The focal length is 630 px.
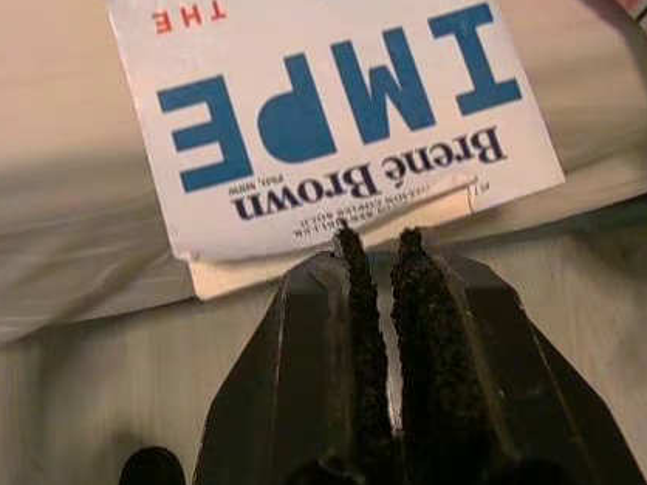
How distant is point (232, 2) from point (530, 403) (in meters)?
0.21

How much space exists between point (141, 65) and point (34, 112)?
62 mm

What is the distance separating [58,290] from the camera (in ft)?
1.29

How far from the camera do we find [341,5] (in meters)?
0.24

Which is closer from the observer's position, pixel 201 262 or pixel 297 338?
pixel 297 338

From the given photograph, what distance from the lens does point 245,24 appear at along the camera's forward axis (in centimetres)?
23.3

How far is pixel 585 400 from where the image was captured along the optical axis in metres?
0.07

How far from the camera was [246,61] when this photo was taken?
0.23 metres

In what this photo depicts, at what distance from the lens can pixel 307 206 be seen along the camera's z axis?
233 millimetres

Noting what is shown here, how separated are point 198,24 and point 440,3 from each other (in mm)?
96

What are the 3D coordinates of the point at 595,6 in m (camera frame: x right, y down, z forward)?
(0.110, -0.095, 0.248)

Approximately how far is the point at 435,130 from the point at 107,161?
13.8cm

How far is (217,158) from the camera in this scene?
0.753ft

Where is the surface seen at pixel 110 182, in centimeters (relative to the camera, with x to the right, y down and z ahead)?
(-9.5, -2.7, 27.5)

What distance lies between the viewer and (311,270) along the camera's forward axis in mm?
89

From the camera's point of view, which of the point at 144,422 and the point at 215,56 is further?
the point at 144,422

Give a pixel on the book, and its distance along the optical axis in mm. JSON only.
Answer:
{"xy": [302, 34], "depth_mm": 237}

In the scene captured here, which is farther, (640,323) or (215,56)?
(640,323)
